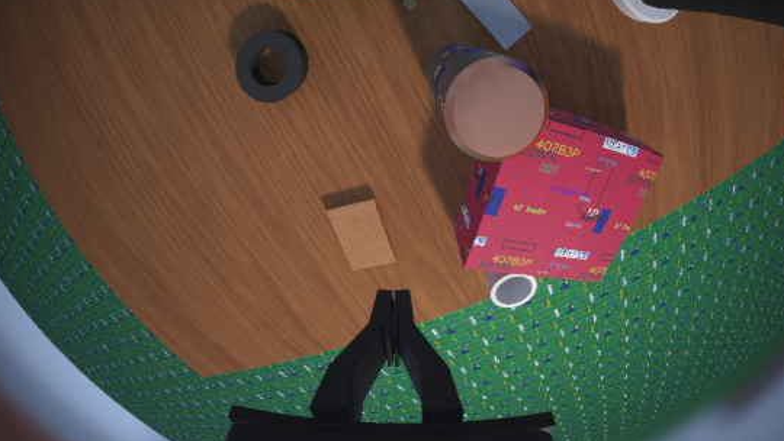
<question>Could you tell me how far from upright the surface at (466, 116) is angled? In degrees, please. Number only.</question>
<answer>90</answer>
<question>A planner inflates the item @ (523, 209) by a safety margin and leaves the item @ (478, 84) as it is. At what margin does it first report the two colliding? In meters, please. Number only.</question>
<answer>0.010</answer>
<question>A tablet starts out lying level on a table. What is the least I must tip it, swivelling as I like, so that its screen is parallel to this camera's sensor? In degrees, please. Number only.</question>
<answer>32</answer>
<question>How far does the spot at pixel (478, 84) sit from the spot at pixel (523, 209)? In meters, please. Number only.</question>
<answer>0.142</answer>
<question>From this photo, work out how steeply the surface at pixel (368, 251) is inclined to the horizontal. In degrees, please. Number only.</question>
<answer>0</answer>
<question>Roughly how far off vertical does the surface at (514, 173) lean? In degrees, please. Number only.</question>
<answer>90</answer>
